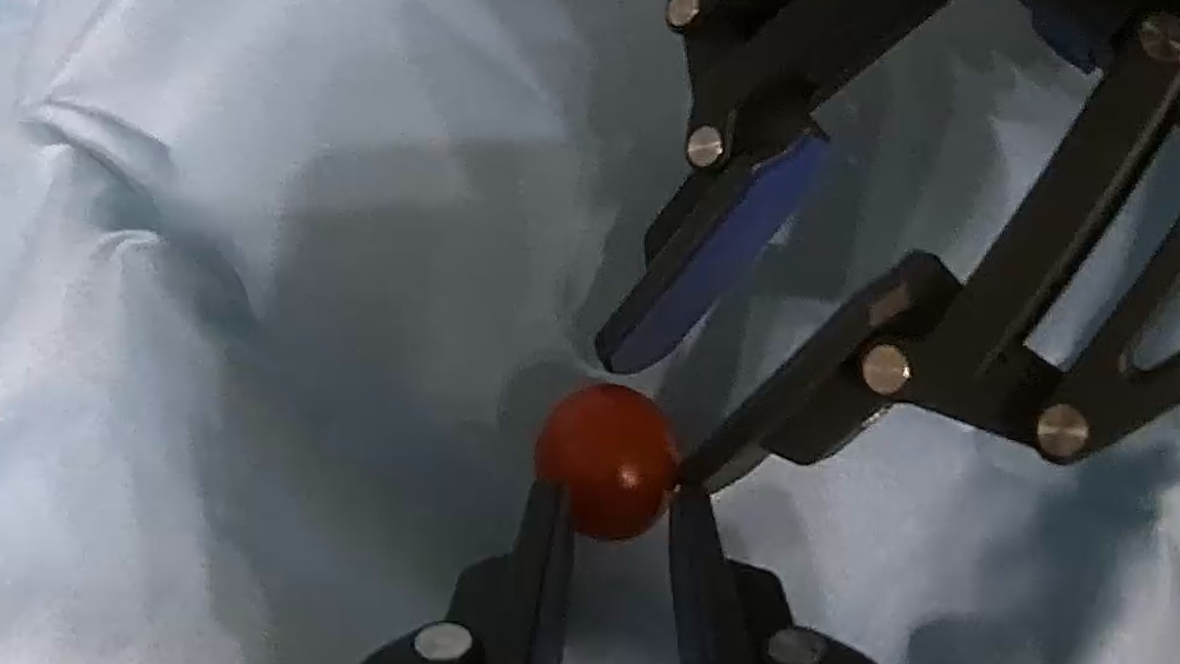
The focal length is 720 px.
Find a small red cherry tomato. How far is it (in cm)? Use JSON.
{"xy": [607, 459], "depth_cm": 12.5}
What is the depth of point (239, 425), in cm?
13.4
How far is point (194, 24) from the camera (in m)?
0.171
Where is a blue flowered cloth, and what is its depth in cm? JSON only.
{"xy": [215, 86], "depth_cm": 17.8}
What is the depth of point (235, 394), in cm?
13.0
